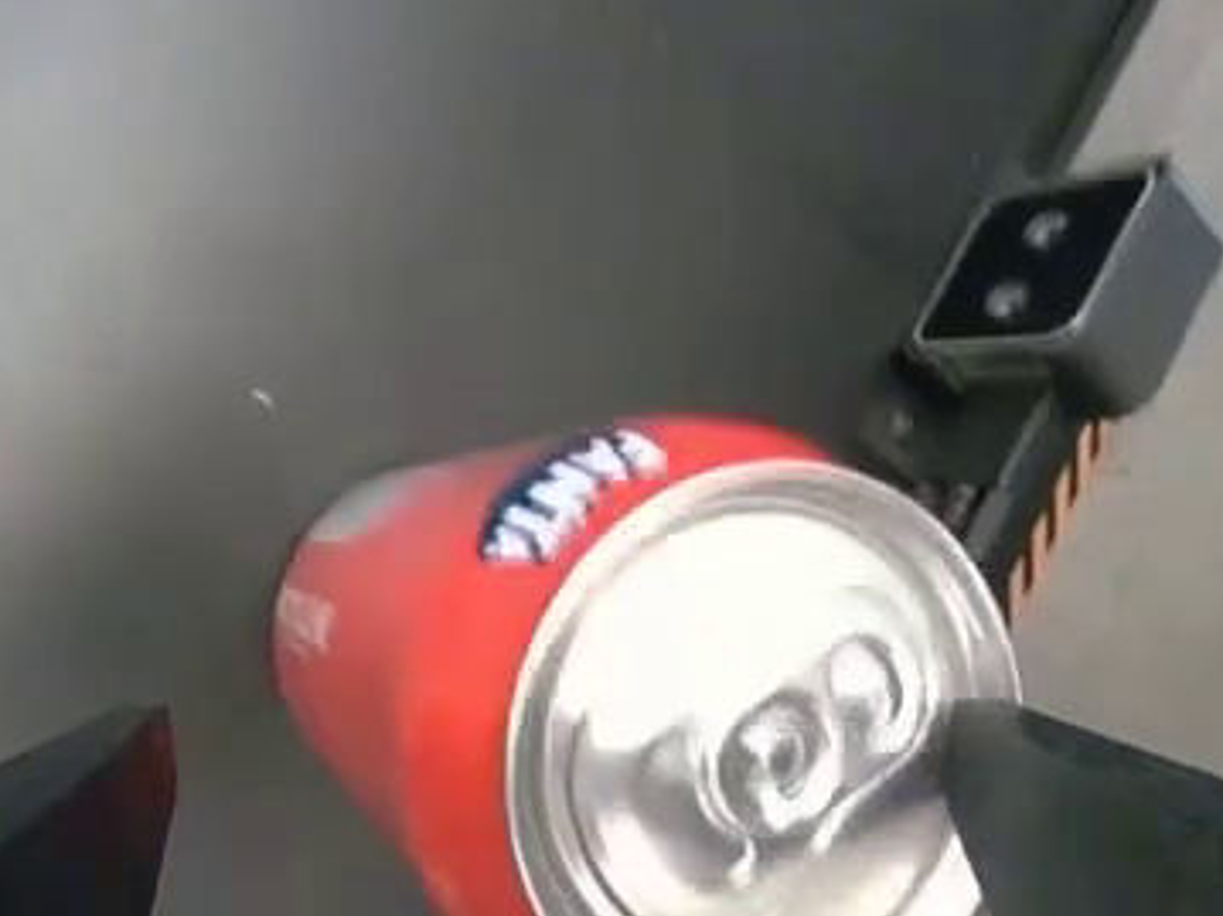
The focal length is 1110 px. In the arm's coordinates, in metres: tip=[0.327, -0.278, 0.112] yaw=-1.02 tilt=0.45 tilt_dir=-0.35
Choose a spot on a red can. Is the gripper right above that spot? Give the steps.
Red can: at (676, 737)
Where the gripper would land: (561, 749)
Gap right in the picture: about 0.006 m
Gap up in the picture: about 0.004 m
Picture right, in the arm's axes = (cos(yaw), sin(yaw)) = (cos(-1.02), sin(-1.02)) = (0.523, -0.852)
Picture up, in the arm's axes = (-sin(yaw), cos(yaw)) = (0.852, 0.523)
Move = gap right * picture right + gap up * picture up = 0.006 * (0.523, -0.852) + 0.004 * (0.852, 0.523) = (0.007, -0.003) m
New position = tip + move = (0.327, -0.278) + (0.007, -0.003) = (0.334, -0.281) m
Distance to move = sqrt(0.007^2 + (-0.003)^2) = 0.008 m
Lined up (within 0.02 m)? 0.008 < 0.02, so yes
